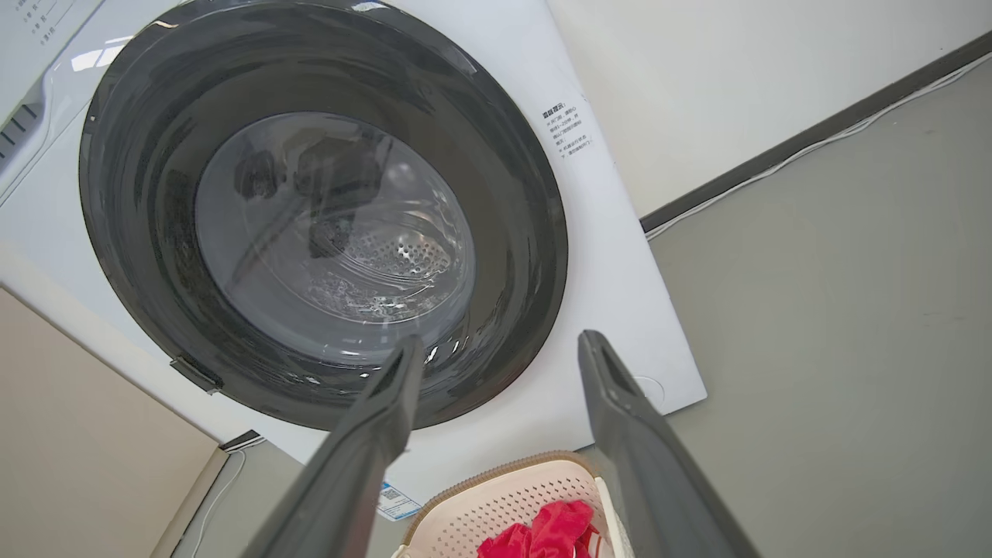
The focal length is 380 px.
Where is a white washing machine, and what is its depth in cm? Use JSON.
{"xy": [311, 180], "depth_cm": 40.0}
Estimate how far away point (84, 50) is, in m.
0.305
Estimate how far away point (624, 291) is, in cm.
43.0
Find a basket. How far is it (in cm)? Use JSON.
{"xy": [497, 501], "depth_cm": 51.2}
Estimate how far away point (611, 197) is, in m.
0.372
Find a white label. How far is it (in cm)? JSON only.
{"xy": [563, 118], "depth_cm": 33.4}
